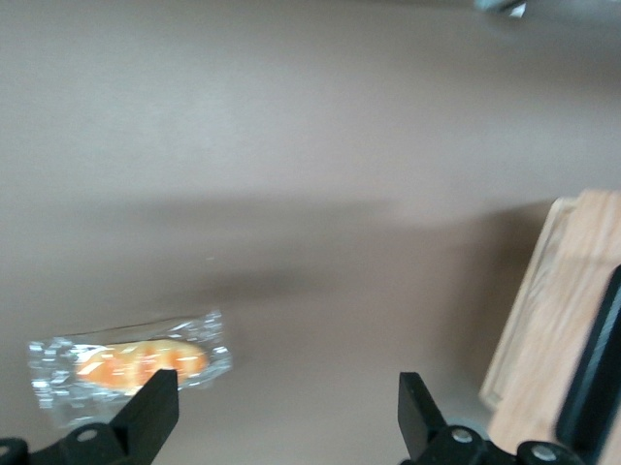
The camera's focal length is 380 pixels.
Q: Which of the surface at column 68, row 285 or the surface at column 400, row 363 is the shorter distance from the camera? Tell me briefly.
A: The surface at column 68, row 285 is nearer the lens.
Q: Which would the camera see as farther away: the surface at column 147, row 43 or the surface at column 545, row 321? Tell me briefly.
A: The surface at column 545, row 321, it's more distant.
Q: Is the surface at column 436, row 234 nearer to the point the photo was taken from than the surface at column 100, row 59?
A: No.
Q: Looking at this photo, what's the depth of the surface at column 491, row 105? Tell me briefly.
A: Roughly 51.8 cm.
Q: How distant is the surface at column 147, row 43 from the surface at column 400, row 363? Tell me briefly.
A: Roughly 52.4 cm.
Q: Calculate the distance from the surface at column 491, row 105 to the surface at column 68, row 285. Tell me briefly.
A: Looks like 57.9 cm.
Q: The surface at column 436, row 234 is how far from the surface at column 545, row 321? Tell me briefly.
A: Around 20.6 cm.
